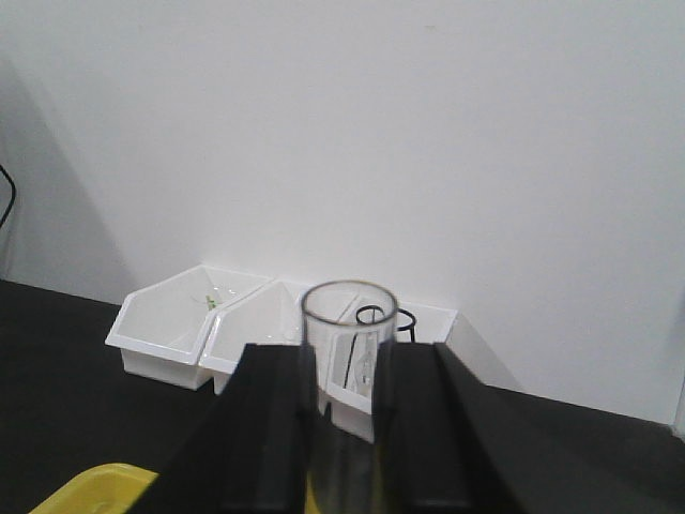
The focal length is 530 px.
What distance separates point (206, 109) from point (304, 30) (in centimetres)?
22.2

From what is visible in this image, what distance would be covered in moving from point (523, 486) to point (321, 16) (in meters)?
0.839

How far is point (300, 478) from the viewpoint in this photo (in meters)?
0.079

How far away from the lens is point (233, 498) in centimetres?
7.0

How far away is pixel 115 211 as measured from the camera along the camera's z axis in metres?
1.030

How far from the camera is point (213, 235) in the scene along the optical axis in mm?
962

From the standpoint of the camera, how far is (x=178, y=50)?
0.912m

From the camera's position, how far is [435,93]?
0.779m

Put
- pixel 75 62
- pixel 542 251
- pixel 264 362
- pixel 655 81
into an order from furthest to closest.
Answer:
pixel 75 62 > pixel 542 251 > pixel 655 81 > pixel 264 362

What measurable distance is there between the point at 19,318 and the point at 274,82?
2.108 ft

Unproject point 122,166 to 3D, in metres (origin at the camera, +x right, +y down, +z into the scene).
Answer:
(-0.413, -0.142, 1.002)

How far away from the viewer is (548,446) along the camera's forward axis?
8.0cm

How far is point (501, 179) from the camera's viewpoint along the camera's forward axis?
2.528 feet

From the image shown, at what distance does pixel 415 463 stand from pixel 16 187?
1.243 meters

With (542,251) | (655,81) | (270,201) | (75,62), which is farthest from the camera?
(75,62)

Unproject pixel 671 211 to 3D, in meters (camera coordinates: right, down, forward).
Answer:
(0.437, -0.040, 0.705)

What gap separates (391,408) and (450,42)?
75.0 centimetres

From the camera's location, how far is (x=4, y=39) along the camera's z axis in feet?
3.413

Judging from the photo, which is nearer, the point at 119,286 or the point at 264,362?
the point at 264,362

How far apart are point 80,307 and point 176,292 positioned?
0.276m

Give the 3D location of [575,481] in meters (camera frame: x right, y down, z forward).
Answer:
(0.030, 0.031, 0.069)

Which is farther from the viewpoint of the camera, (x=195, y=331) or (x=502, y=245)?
(x=195, y=331)

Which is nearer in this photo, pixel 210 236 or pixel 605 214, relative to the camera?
pixel 605 214
